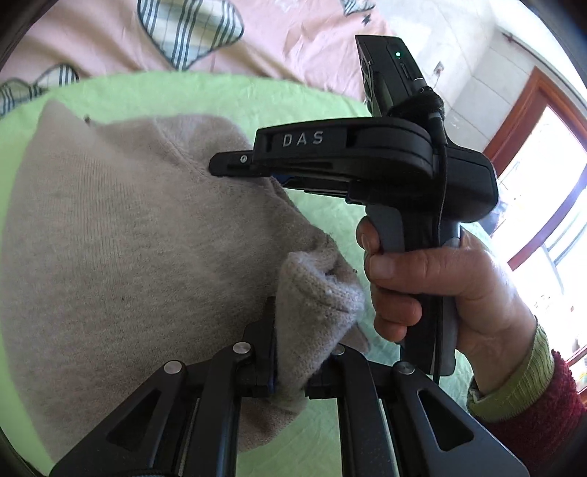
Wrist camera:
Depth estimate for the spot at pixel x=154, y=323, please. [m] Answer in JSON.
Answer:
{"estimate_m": 0.105}
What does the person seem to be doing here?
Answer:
They seem to be using a hand-held gripper to pick up or fold a piece of clothing on a bed.
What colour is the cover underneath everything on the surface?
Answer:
It is light green.
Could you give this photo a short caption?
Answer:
Hand-held gripper grasping a greyish-beige garment
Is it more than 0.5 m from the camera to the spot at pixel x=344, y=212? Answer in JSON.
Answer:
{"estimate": false}
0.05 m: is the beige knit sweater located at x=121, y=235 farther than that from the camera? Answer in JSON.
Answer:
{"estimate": true}
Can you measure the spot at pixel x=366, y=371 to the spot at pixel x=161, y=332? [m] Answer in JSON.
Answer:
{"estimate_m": 0.104}
